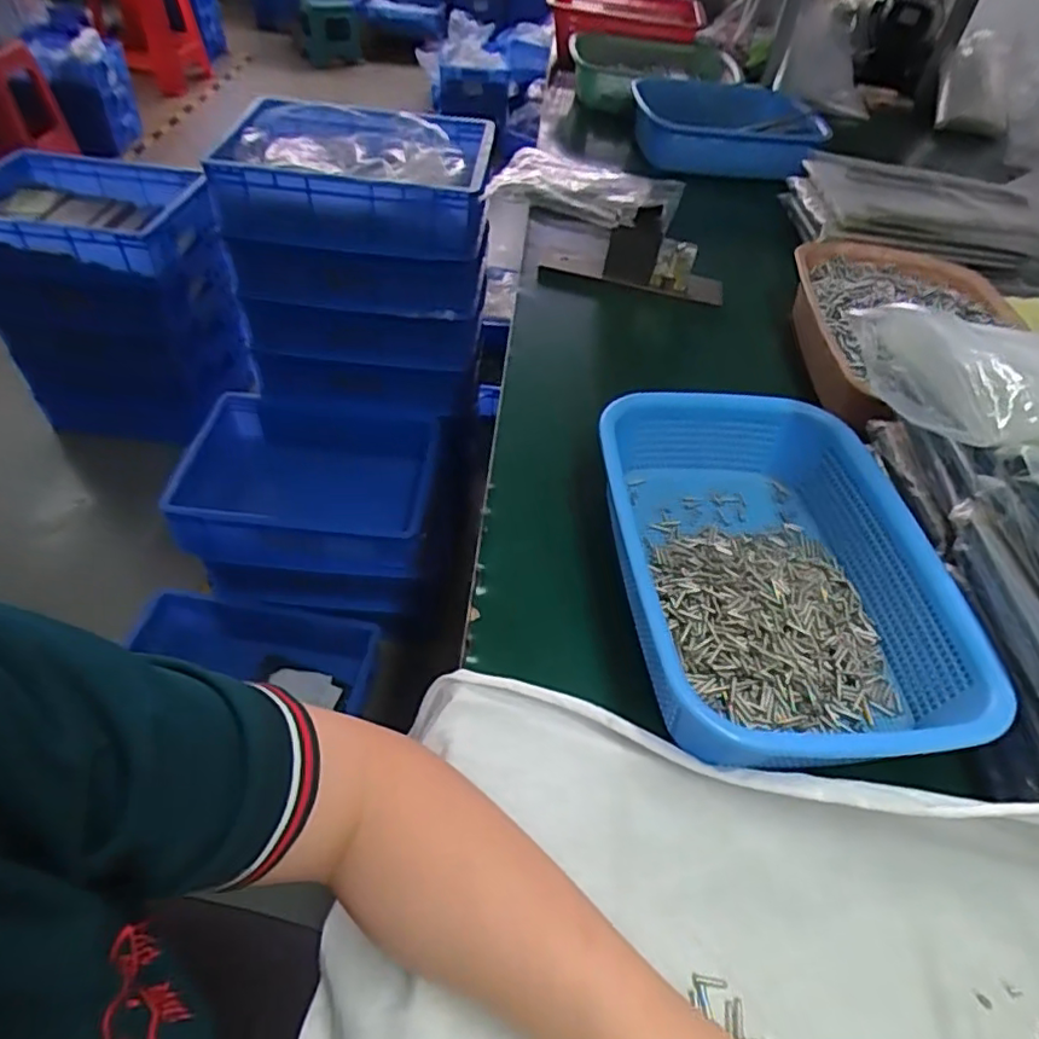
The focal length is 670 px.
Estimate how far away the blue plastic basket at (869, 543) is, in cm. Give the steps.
Endpoints: (605, 409), (1010, 726)
Physical size: about 35.3 cm
Size in pixels = sqrt((1010 - 605)^2 + (726 - 409)^2) = 514 px
Depth = focal length * physical size / size in pixels = 670 * 35.3 / 514 = 46.0 cm
